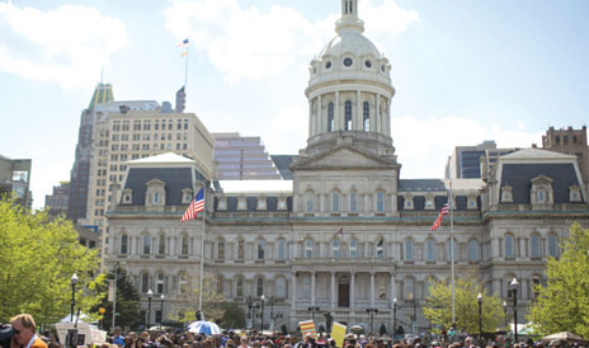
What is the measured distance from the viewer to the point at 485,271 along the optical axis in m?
80.0

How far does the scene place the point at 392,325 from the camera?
77.9 metres

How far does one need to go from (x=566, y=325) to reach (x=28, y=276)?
1259 inches

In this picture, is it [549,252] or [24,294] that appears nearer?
[24,294]

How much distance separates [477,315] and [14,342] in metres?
54.8

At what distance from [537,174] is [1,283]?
2325 inches

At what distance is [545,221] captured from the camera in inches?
3043

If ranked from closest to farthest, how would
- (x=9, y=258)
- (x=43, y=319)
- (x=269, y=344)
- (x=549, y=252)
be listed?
(x=269, y=344)
(x=9, y=258)
(x=43, y=319)
(x=549, y=252)

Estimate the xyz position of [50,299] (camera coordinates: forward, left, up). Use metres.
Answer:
(45.74, 15.62, -7.99)

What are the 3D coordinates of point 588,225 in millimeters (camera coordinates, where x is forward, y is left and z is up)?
(77265, -30783, -5398)

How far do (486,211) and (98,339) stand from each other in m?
58.0

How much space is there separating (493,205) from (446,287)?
50.0 ft

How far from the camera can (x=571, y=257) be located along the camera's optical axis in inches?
1875

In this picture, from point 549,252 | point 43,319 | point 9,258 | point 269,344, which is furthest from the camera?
point 549,252

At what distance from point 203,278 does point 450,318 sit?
2811cm

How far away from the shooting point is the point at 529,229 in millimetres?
77215

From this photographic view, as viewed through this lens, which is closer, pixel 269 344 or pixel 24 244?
pixel 269 344

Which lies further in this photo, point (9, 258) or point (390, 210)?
point (390, 210)

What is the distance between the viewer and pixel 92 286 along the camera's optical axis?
51502 millimetres

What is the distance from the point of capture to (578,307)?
41.5 metres

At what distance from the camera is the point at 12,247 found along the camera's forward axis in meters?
40.9

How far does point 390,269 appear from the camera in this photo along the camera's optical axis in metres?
79.1

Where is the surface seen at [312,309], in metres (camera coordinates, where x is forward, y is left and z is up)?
(76.57, -1.93, -14.27)
